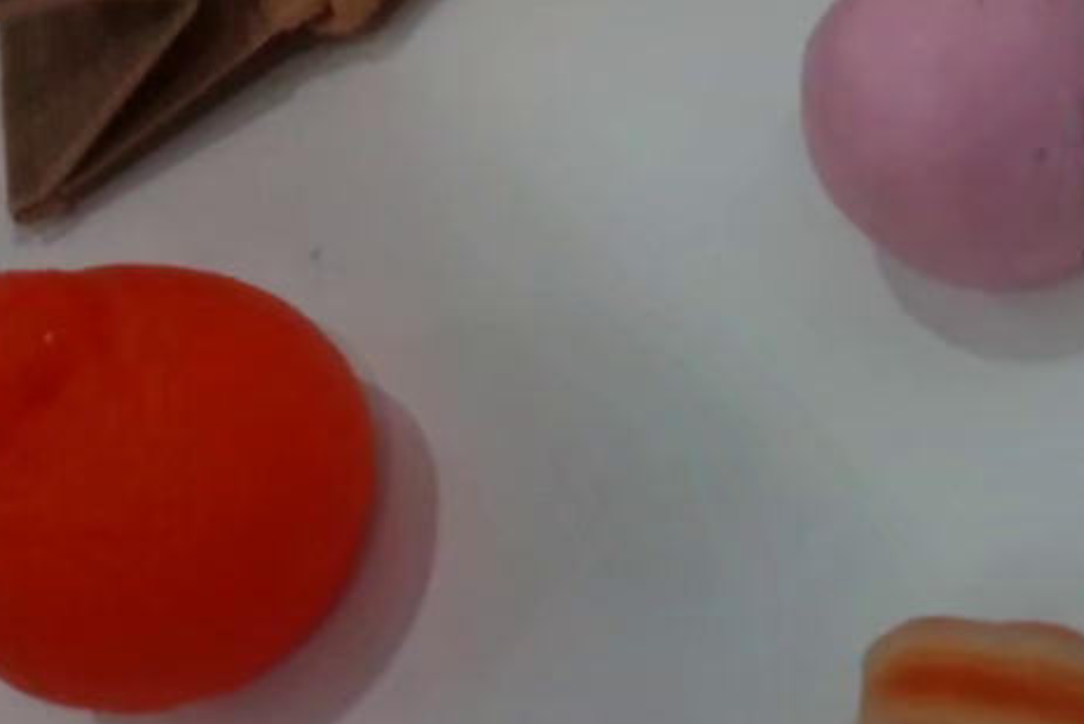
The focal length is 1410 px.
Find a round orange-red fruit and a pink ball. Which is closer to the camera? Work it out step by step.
Round orange-red fruit: pixel (136, 483), depth ≈ 22.9 cm
Pink ball: pixel (989, 97), depth ≈ 20.5 cm
Comparison: 20.5 < 22.9
Closer to the camera: pink ball
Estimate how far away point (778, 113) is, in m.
0.276
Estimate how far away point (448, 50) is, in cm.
31.0
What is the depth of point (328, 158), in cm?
31.4
